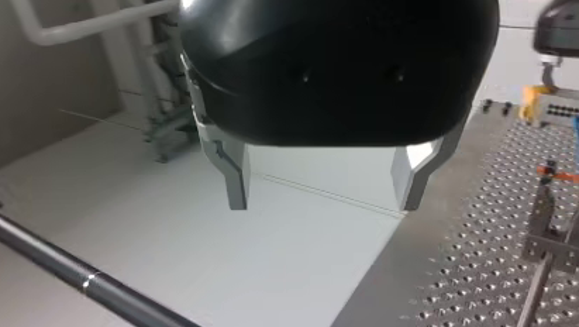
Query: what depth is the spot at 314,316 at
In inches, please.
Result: approximately 48.6 in
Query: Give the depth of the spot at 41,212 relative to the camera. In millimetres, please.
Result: approximately 1782 mm
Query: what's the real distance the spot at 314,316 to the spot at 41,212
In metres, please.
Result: approximately 1.255 m
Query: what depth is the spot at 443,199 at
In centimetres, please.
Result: approximately 50.2 cm
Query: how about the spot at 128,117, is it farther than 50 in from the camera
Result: yes
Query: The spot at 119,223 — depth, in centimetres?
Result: approximately 167.1 cm
